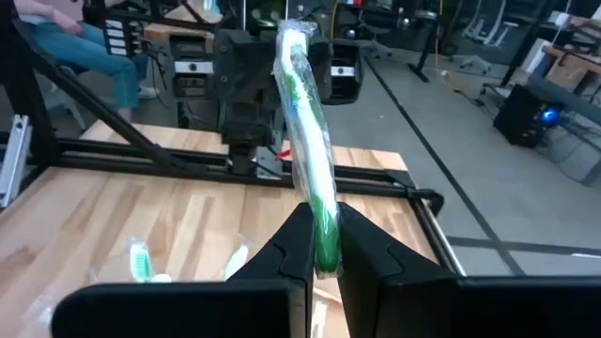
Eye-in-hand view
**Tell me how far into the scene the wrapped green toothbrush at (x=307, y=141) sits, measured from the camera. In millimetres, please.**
The depth is 112 mm.

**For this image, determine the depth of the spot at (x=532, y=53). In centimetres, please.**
Roughly 356.2 cm.

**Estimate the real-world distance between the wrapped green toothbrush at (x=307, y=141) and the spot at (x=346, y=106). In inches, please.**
Best guess: 121.0 in.

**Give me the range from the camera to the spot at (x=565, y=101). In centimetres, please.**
Close to 269.2 cm.

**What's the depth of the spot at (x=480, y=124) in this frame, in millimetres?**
That's 3239 mm.

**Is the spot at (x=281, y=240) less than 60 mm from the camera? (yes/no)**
No

